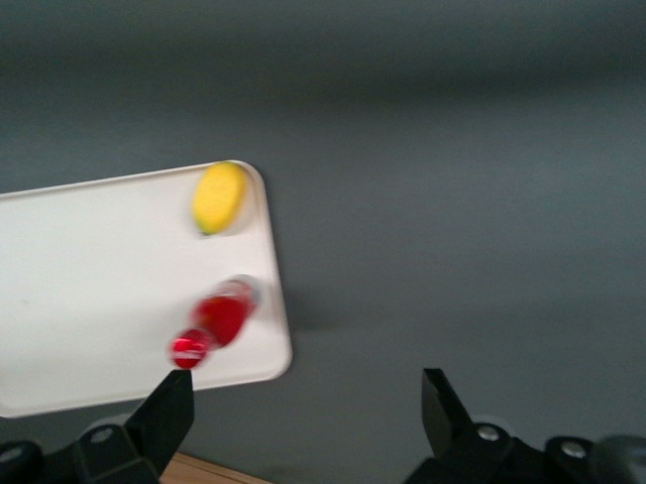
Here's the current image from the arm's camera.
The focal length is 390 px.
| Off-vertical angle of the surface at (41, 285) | 90 deg |
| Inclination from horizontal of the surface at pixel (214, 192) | 13 deg |
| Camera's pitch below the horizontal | 85 deg |
